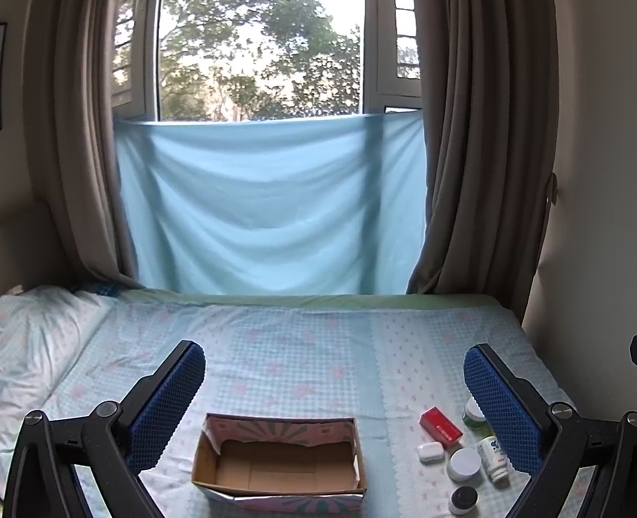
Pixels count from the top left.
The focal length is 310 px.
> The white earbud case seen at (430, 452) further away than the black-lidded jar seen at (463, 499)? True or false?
True.
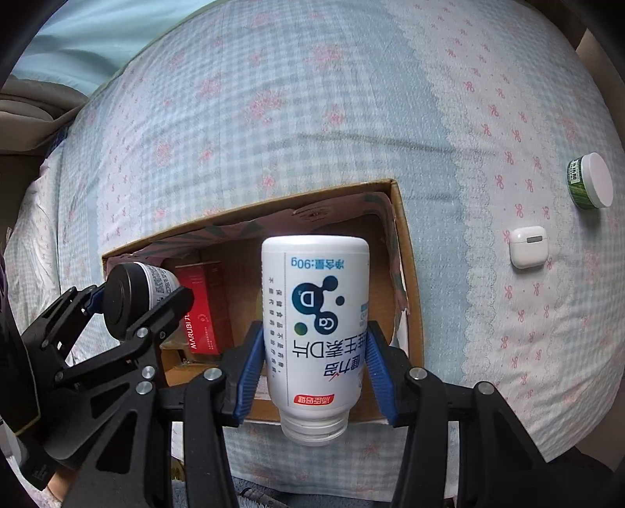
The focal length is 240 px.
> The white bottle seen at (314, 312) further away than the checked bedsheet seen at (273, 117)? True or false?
False.
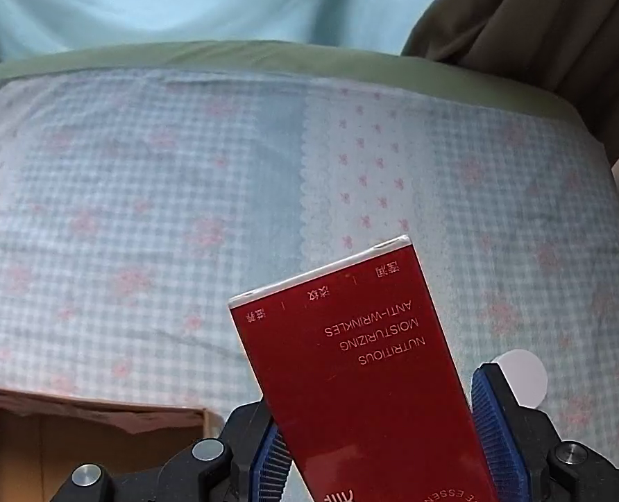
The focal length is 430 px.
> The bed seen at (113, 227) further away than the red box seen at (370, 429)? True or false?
True.
